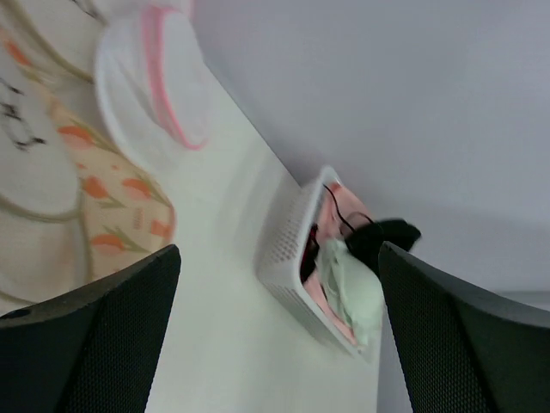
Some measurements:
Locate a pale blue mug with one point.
can't see any pale blue mug

Give the pixel coordinates of any laundry bag.
column 30, row 185

